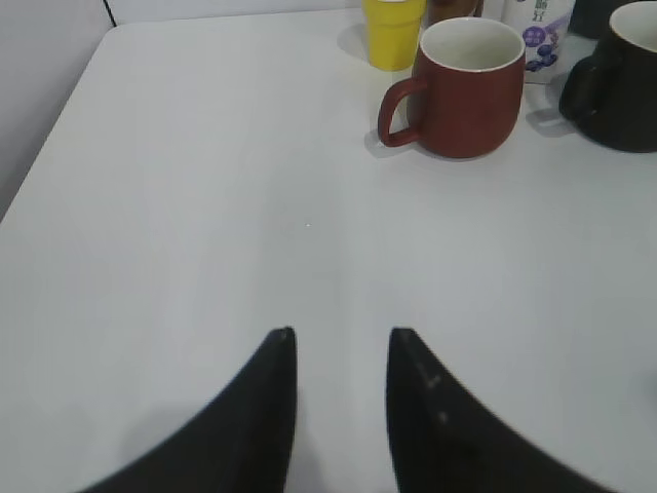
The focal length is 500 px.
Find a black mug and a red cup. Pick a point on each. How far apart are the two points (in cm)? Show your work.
Black mug: at (621, 83), depth ≈ 37.9 cm
Red cup: at (467, 86), depth ≈ 36.4 cm
Gap across the image ≈ 11.8 cm
Depth gap = 37.9 - 36.4 = 1.5 cm
Straight-line distance = √(gap across the image² + depth gap²) = √(11.8² + 1.5²) = 11.9 cm
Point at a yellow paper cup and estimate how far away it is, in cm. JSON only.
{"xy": [392, 31], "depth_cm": 47.5}
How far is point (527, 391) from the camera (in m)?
0.282
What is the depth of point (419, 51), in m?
0.389
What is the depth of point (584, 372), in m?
0.288
